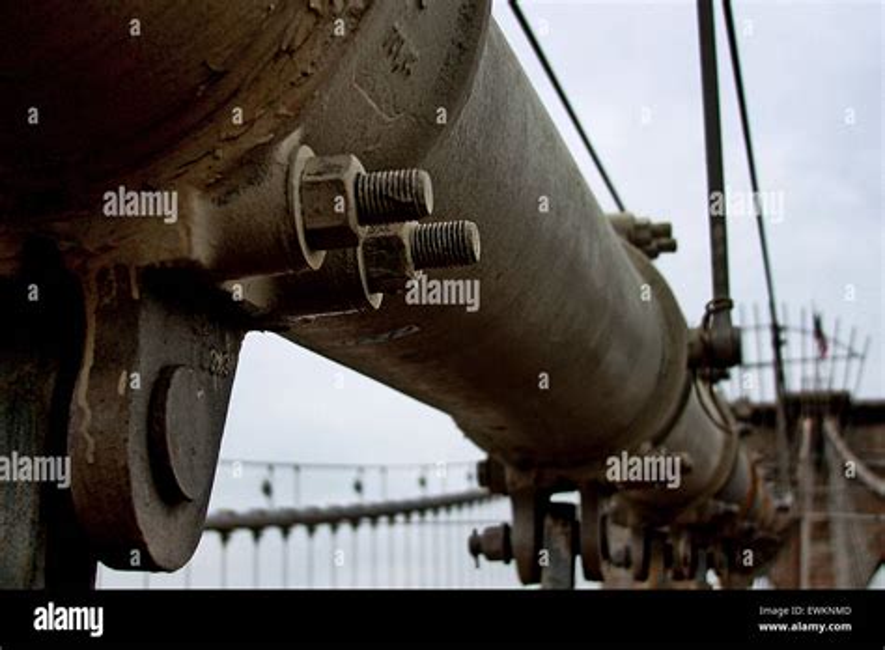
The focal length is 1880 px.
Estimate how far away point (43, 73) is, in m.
1.04
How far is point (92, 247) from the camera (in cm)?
115.9
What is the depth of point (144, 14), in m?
1.03
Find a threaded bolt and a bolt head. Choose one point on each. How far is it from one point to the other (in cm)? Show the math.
Threaded bolt: at (393, 197), depth ≈ 120.2 cm
Bolt head: at (331, 202), depth ≈ 118.3 cm
Offset in the image plane ≈ 3.9 cm
Depth offset = 120.2 − 118.3 = 1.9 cm
Total distance = √(offset in the image plane² + depth offset²) = √(3.9² + 1.9²) = 4.3 cm
